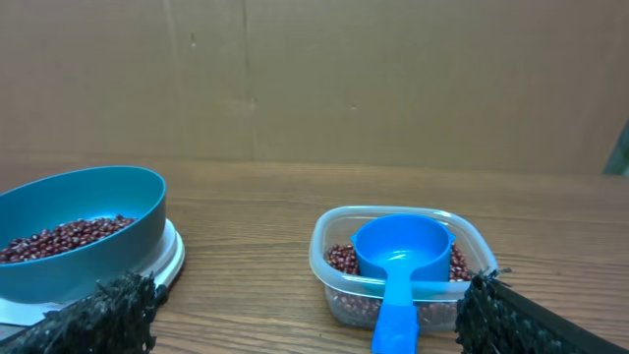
<question>Would the gripper have to move left or right to meet the bowl @ column 108, row 191?</question>
<answer>left</answer>
<question>Would the gripper have to move left or right to meet the small blue scoop?</question>
<answer>right</answer>
<question>How far should I advance the hand so its fingertips are level with the bowl @ column 108, row 191?</question>
<answer>25.7 centimeters</answer>
<question>how far in front of the tool tip is the small blue scoop, along the approach</question>
<answer>20.1 centimeters</answer>
